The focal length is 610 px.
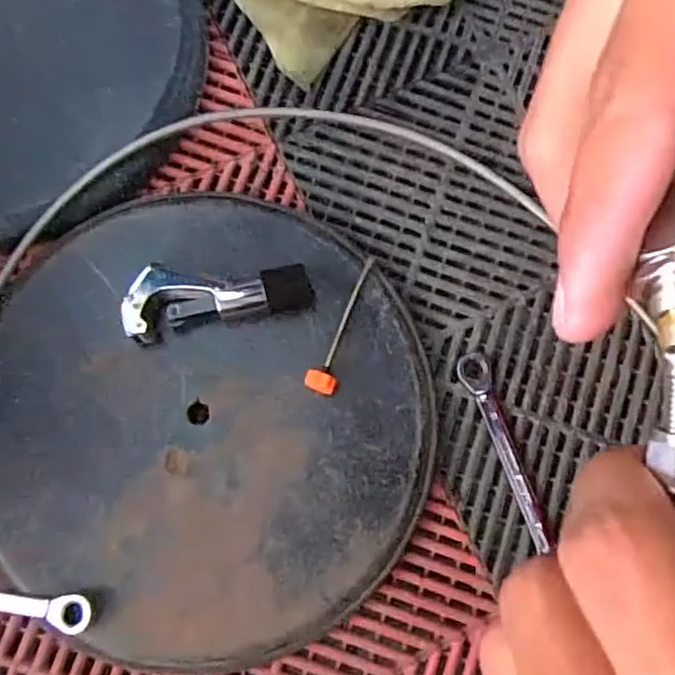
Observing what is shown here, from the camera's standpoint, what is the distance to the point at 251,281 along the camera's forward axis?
43.1 centimetres

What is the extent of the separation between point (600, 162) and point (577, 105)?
0.019 metres

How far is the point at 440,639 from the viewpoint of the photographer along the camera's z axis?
43.0 cm

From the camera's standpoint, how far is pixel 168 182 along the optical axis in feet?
1.604

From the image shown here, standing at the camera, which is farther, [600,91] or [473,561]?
[473,561]

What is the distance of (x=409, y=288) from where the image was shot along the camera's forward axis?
484 mm

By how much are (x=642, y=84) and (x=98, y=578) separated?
417 mm

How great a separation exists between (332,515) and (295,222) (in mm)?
216

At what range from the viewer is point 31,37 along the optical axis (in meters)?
0.486

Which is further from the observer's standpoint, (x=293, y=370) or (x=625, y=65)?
(x=293, y=370)

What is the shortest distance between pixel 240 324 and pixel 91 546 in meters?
0.179

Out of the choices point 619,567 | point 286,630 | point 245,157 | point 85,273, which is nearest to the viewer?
point 619,567

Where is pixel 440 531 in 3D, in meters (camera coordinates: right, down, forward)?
(0.075, 0.141, 0.446)

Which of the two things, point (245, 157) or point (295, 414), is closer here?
point (295, 414)

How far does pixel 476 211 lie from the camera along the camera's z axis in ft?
1.623

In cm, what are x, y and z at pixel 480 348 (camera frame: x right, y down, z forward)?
(11.1, 0.9, 47.5)

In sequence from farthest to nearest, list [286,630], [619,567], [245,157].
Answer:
1. [245,157]
2. [286,630]
3. [619,567]

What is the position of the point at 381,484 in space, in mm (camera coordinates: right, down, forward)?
(31, 102, 425)

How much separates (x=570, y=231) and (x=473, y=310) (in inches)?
14.70

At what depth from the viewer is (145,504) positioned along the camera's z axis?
416 millimetres

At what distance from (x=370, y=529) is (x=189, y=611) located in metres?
0.130

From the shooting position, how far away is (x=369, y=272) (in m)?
0.460

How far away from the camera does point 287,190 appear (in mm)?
495
